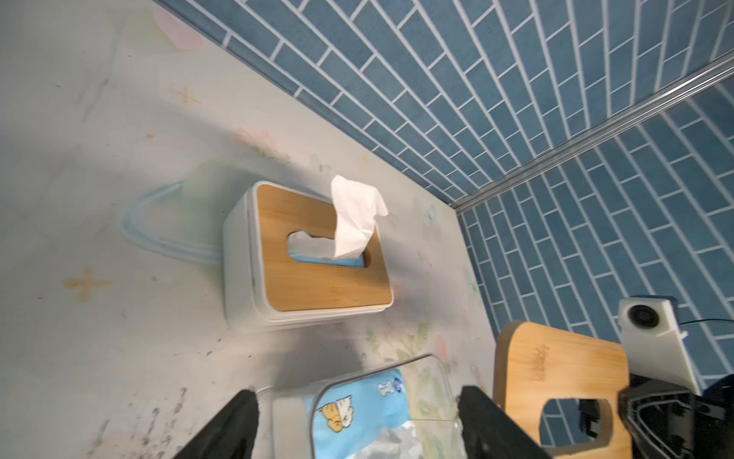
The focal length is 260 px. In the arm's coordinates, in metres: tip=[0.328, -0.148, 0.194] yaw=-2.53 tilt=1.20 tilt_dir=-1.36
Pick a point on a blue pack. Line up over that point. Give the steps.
Blue pack: at (360, 407)
Going straight down, the gripper lands at: (196, 408)
Gap right in the picture: about 0.116 m
Gap up in the picture: about 0.002 m
Picture right, in the arm's axes = (cos(yaw), sin(yaw)) = (cos(-2.53), sin(-2.53)) = (-0.819, -0.574)
Picture up, in the arm's axes = (-sin(yaw), cos(yaw)) = (0.574, -0.819)
Move = gap right * picture right + gap up * picture up = 0.116 * (-0.819, -0.574) + 0.002 * (0.574, -0.819) = (-0.094, -0.068) m
New position = tip + move = (0.328, -0.148) + (-0.094, -0.068) = (0.234, -0.216) m
Distance to move = sqrt((-0.094)^2 + (-0.068)^2) = 0.116 m
Lined up already (within 0.02 m)? 0.116 >= 0.02, so no
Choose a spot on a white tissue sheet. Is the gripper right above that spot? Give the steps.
White tissue sheet: at (396, 443)
Going straight down, the gripper lands at: (196, 408)
Gap right in the picture: about 0.165 m
Gap up in the picture: about -0.026 m
Picture right, in the arm's axes = (cos(yaw), sin(yaw)) = (cos(-2.53), sin(-2.53)) = (-0.819, -0.574)
Picture up, in the arm's axes = (-sin(yaw), cos(yaw)) = (0.574, -0.819)
Move = gap right * picture right + gap up * picture up = 0.165 * (-0.819, -0.574) + (-0.026) * (0.574, -0.819) = (-0.150, -0.073) m
New position = tip + move = (0.328, -0.148) + (-0.150, -0.073) = (0.178, -0.221) m
Distance to move = sqrt((-0.150)^2 + (-0.073)^2) = 0.167 m
Lined up (within 0.02 m)? 0.167 >= 0.02, so no
